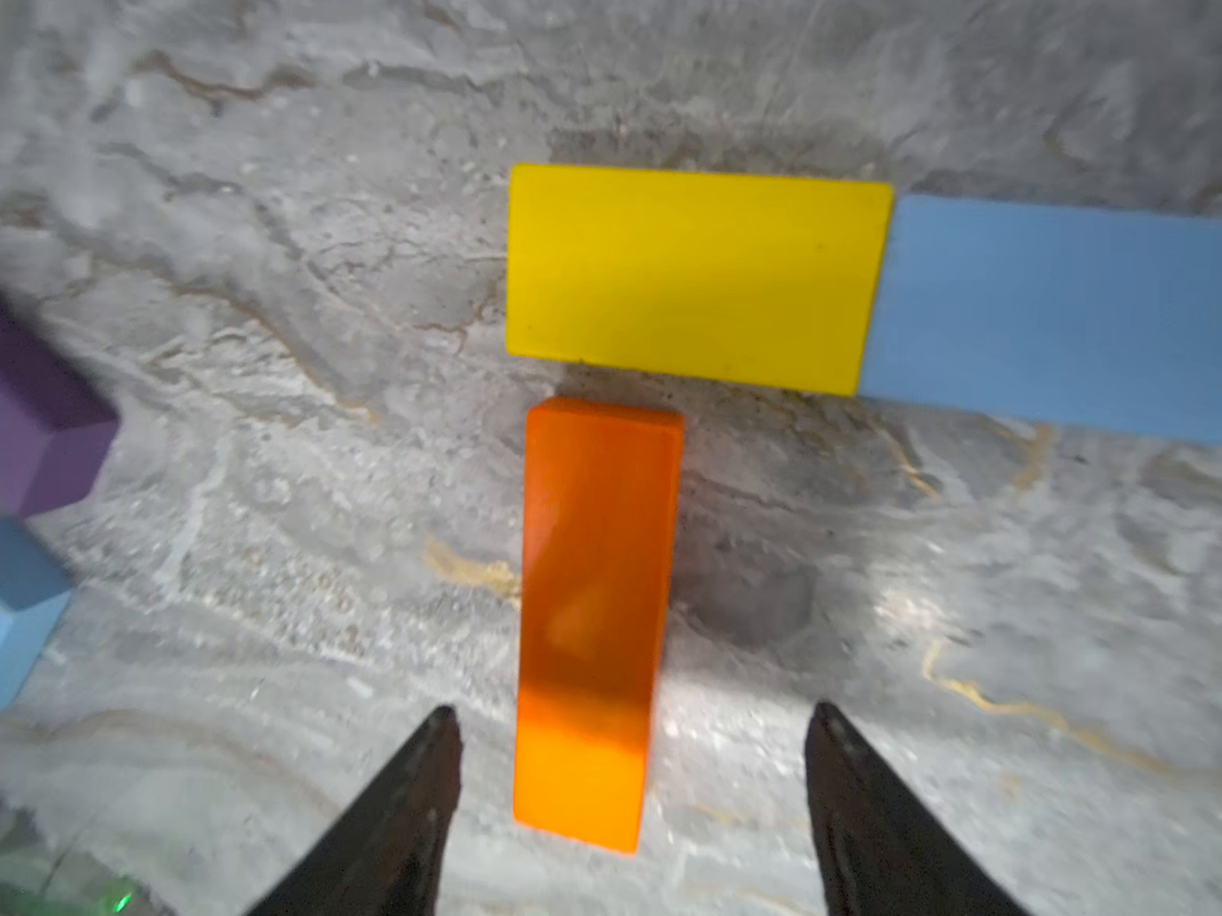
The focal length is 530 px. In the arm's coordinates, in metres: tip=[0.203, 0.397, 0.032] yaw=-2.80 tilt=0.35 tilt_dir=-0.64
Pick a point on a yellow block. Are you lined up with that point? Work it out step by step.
Yellow block: pixel (695, 275)
Spot straight below the gripper: (651, 697)
Offset right in the picture ≈ 0.007 m
Offset up in the picture ≈ 0.076 m
Picture right, in the arm's axes = (cos(yaw), sin(yaw)) = (cos(-2.80), sin(-2.80)) = (-0.942, -0.335)
Picture up, in the arm's axes = (-sin(yaw), cos(yaw)) = (0.335, -0.942)
Move = offset right · picture right + offset up · picture up = 0.007 · (-0.942, -0.335) + 0.076 · (0.335, -0.942) = (0.019, -0.074) m
Goal = tip + move = (0.203, 0.397) + (0.019, -0.074) = (0.222, 0.323) m
Distance to move = √(0.019² + (-0.074)²) = 0.076 m
Lined up (within 0.02 m)? 0.076 ≥ 0.02, so no
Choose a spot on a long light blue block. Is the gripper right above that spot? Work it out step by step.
Long light blue block: pixel (1120, 321)
Spot straight below the gripper: (651, 697)
Offset right in the picture ≈ 0.068 m
Offset up in the picture ≈ 0.069 m
Picture right, in the arm's axes = (cos(yaw), sin(yaw)) = (cos(-2.80), sin(-2.80)) = (-0.942, -0.335)
Picture up, in the arm's axes = (-sin(yaw), cos(yaw)) = (0.335, -0.942)
Move = offset right · picture right + offset up · picture up = 0.068 · (-0.942, -0.335) + 0.069 · (0.335, -0.942) = (-0.041, -0.088) m
Goal = tip + move = (0.203, 0.397) + (-0.041, -0.088) = (0.162, 0.309) m
Distance to move = √((-0.041)² + (-0.088)²) = 0.097 m
Lined up (within 0.02 m)? 0.097 ≥ 0.02, so no
